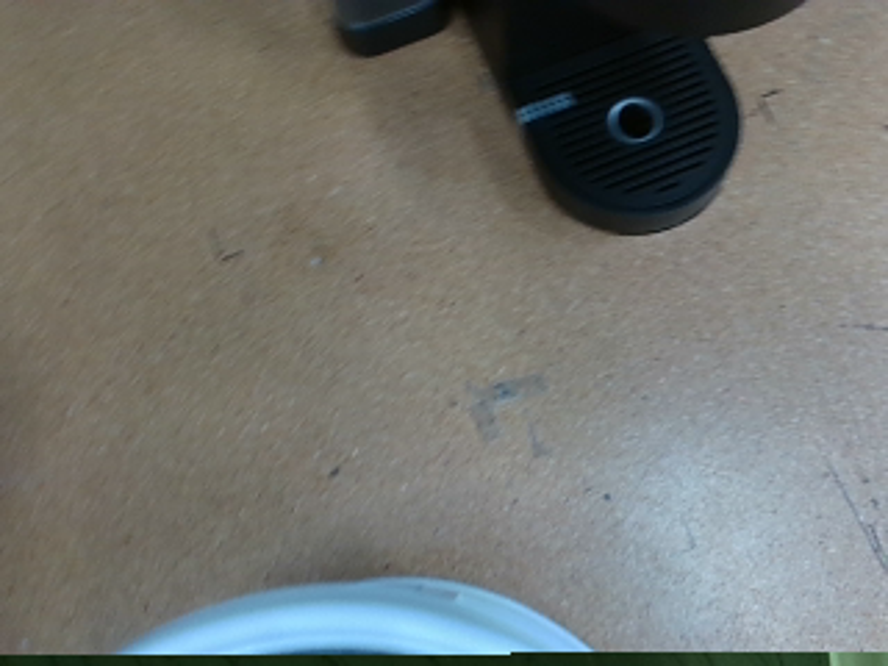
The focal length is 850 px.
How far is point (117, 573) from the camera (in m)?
0.468
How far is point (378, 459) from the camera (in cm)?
47.4
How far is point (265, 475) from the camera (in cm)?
47.6
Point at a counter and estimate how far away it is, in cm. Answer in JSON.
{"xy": [334, 334], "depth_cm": 49.5}
